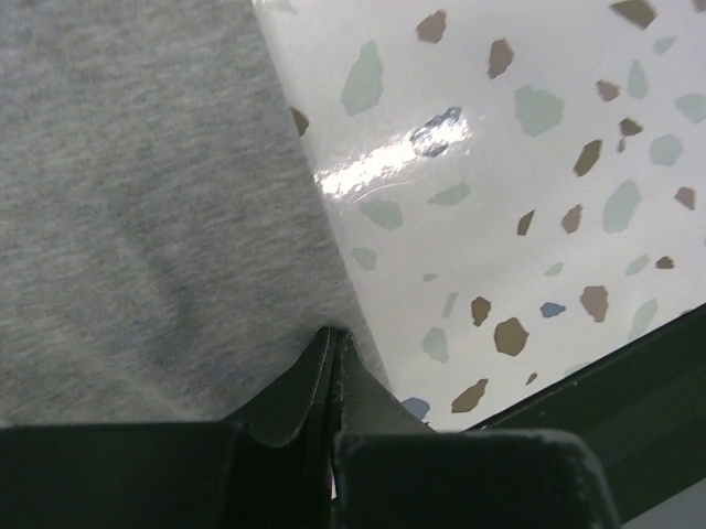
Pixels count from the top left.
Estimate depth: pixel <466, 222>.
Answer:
Maybe 15.1 centimeters.
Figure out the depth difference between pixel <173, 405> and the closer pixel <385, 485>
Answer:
About 11.0 centimeters further away.
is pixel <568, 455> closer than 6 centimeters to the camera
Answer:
yes
